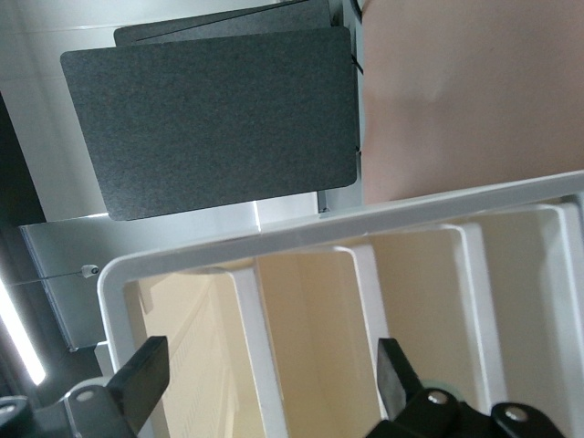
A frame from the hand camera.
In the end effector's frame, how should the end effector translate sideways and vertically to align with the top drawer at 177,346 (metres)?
The gripper should go 0.072 m left and 0.031 m down.
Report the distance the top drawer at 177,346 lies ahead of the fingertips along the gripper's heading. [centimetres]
Something like 7.9 cm.
